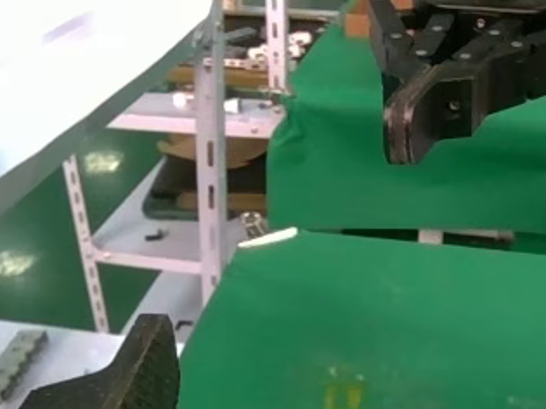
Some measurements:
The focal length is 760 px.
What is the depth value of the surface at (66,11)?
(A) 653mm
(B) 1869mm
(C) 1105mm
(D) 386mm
A
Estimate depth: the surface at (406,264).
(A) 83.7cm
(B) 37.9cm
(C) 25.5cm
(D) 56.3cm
A
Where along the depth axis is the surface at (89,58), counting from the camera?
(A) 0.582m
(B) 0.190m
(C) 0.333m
A
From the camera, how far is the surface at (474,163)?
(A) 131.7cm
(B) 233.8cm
A
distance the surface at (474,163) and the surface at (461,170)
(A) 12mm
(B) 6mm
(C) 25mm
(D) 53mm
C
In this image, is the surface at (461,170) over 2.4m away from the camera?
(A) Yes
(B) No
B
